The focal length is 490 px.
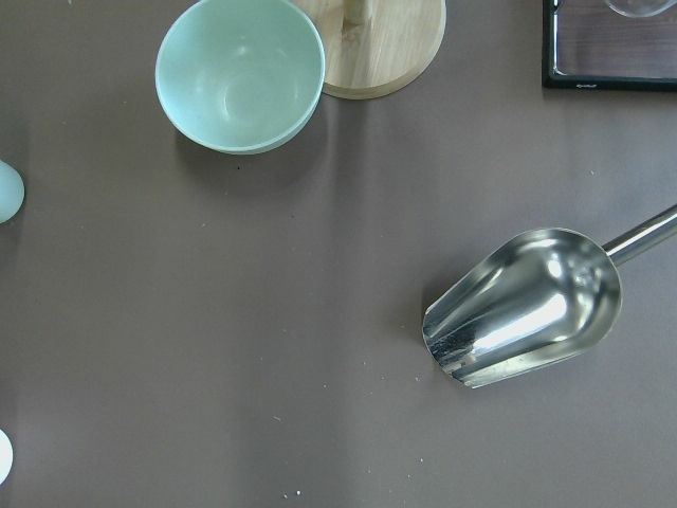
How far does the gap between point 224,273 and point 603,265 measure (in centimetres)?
29.6

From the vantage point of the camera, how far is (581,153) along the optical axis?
411 mm

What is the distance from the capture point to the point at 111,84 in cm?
44.8

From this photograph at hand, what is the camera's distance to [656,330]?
389mm

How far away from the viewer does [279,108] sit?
0.421m

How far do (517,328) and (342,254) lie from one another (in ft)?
0.496

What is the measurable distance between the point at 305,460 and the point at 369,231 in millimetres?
195

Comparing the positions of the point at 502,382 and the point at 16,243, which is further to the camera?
the point at 16,243

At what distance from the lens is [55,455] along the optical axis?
40.9 centimetres

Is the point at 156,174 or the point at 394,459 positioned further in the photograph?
the point at 156,174

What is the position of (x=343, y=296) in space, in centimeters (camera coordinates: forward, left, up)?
(41.0, -0.3, -3.7)

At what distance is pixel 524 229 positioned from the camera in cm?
40.7

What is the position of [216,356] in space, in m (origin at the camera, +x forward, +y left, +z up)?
(0.411, 0.104, -0.087)

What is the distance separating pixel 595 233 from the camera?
1.321 feet

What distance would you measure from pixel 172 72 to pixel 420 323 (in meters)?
0.288

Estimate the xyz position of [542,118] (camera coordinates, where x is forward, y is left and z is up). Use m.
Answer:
(0.417, -0.172, 0.115)

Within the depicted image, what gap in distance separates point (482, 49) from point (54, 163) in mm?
396

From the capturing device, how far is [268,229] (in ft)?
1.382

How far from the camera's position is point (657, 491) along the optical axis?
37.4 centimetres

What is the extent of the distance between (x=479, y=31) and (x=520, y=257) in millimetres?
208

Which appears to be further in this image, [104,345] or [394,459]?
[104,345]
